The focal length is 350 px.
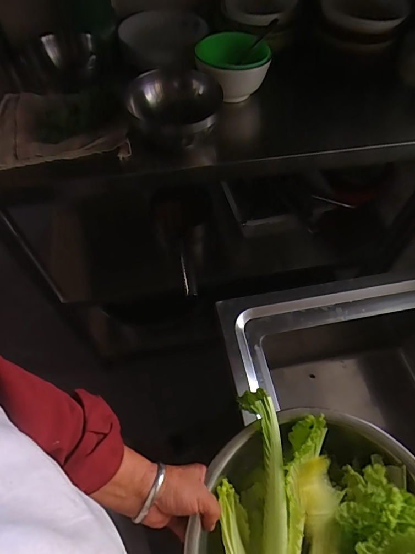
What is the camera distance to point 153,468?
405mm

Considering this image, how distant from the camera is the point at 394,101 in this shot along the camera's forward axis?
0.778 meters

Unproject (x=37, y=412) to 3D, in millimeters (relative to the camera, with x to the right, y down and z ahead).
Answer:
(-156, 124, 318)

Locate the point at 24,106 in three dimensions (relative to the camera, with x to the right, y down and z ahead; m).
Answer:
(-0.361, -0.337, 0.683)

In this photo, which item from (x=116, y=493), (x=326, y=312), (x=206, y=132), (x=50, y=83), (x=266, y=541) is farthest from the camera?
(x=50, y=83)

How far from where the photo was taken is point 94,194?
0.648 m

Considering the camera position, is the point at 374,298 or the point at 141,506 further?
the point at 374,298

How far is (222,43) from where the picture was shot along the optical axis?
0.680 metres

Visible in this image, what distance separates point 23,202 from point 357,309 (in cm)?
66.4

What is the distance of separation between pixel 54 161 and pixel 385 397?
976 mm

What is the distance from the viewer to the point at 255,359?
2.083 ft

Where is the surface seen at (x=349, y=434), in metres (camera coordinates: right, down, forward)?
(0.206, 0.227, 0.501)

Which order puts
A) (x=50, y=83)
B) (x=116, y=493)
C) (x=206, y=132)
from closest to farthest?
(x=116, y=493)
(x=206, y=132)
(x=50, y=83)

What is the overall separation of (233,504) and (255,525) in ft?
0.199

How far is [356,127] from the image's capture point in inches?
33.08

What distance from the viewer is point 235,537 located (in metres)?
0.441

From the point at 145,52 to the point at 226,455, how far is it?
2.815 ft

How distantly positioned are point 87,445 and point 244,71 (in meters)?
0.643

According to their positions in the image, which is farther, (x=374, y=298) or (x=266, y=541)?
(x=374, y=298)

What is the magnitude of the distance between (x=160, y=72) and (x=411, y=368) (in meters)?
0.895

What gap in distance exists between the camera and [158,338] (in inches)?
48.34

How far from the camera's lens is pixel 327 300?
27.13 inches

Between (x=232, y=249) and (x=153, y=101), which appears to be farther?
(x=232, y=249)
